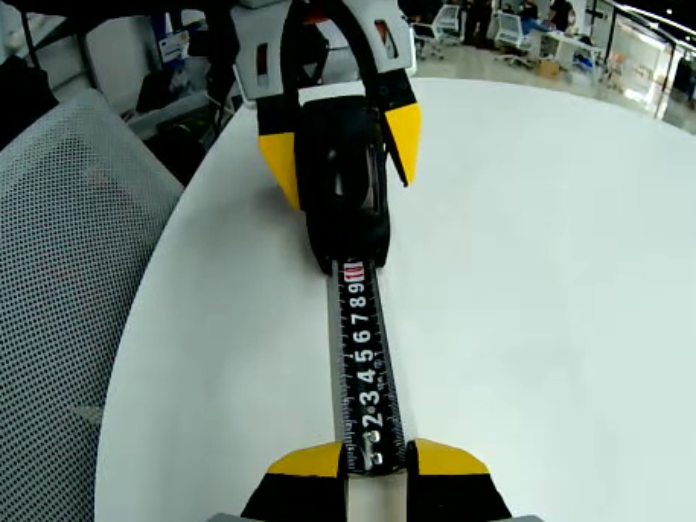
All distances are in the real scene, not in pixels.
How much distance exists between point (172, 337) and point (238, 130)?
298mm

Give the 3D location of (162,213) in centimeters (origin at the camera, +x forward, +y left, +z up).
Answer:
(28.4, 18.7, 5.0)

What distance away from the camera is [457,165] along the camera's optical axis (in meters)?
0.257

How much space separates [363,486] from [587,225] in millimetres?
233

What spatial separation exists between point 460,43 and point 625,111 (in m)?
4.488

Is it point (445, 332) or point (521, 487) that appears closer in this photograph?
point (521, 487)

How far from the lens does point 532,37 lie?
2897mm

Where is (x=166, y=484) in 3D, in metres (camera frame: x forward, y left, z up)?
(0.111, 0.093, -0.106)

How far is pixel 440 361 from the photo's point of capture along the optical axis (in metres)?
0.145

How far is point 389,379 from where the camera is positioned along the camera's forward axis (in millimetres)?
130

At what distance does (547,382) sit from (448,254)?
0.095 metres

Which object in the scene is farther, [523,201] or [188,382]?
[523,201]

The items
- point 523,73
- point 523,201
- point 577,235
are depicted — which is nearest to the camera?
point 577,235

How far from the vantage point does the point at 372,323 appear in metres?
0.150

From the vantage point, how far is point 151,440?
12.7cm

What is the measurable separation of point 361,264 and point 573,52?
15.411ft

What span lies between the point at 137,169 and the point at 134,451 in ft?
0.844

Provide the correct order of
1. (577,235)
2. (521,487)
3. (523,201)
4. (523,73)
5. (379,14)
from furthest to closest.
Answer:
(523,73), (523,201), (577,235), (379,14), (521,487)

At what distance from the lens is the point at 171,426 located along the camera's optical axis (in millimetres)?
133

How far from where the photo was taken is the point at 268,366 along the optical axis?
153mm

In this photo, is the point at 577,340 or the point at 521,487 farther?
the point at 577,340

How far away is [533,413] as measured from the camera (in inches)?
4.71

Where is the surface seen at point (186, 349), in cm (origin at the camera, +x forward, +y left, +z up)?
(16.4, 9.4, -4.9)
